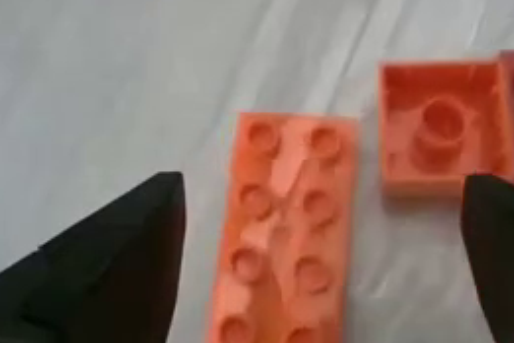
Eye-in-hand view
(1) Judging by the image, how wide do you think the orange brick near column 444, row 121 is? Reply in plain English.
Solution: Just about 31 millimetres.
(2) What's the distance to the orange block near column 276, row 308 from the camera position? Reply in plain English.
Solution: Close to 152 millimetres.
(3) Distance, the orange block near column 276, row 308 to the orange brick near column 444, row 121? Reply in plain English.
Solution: Around 62 millimetres.
